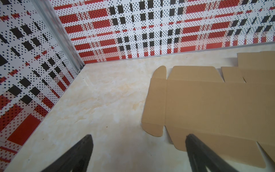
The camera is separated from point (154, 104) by 24.5 centimeters.
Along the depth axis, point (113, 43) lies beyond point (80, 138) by 22.6 centimeters.
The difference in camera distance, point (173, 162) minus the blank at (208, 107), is -6.1 centimeters.
